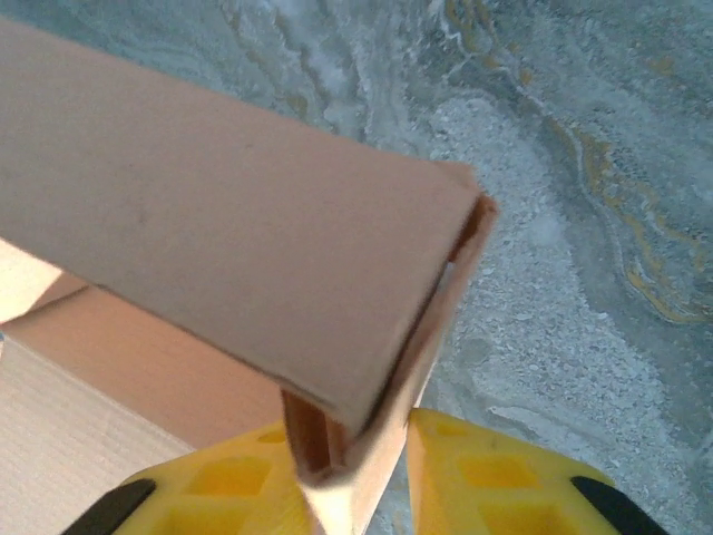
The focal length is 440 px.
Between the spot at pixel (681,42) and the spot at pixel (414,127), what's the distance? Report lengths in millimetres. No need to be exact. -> 102 millimeters
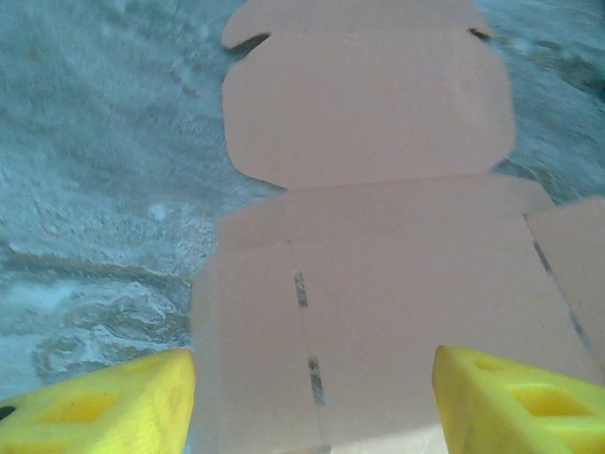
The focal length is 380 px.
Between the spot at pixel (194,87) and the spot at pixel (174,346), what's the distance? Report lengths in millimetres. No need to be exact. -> 165 millimeters
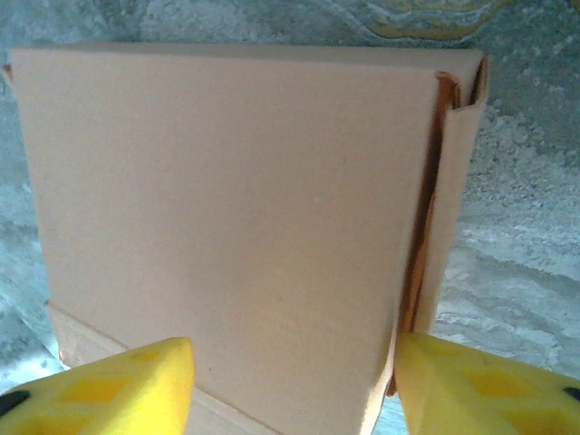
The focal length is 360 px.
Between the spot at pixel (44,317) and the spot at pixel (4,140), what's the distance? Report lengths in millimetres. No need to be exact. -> 336 millimeters
